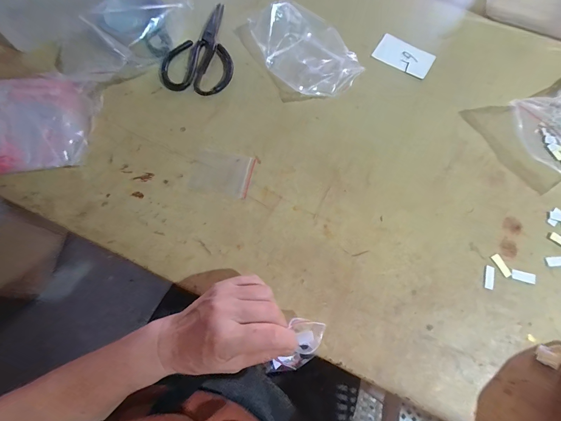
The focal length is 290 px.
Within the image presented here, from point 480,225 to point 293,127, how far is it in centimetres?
28.4

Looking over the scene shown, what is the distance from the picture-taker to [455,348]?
0.332 meters

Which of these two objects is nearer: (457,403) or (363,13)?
(457,403)

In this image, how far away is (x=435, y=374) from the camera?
322 millimetres

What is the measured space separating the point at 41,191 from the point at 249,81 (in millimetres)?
315

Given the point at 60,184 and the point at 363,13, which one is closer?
the point at 60,184

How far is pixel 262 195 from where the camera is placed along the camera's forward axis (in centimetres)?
38.8

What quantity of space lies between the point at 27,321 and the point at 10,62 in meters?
0.817

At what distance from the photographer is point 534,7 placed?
0.479 metres

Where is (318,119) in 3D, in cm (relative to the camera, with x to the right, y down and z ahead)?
(5.6, -13.4, 43.2)

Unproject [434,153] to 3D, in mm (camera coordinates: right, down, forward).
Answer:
(220, -81, 420)

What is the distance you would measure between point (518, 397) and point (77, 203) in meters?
0.550

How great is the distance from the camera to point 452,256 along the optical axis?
0.372 meters

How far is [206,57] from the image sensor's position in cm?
45.7

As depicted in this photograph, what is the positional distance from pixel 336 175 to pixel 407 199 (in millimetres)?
101

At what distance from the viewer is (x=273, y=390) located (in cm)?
46.0

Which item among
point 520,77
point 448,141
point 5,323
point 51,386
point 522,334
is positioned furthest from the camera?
point 5,323

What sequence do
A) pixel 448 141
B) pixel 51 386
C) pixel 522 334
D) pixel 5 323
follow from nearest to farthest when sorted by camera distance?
pixel 51 386 < pixel 522 334 < pixel 448 141 < pixel 5 323

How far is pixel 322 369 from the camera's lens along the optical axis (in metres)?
0.500

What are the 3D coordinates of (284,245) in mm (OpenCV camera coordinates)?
(6, 43, 368)

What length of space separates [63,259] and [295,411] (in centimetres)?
89.2

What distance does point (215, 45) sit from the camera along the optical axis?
465 millimetres

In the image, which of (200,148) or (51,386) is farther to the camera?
(200,148)
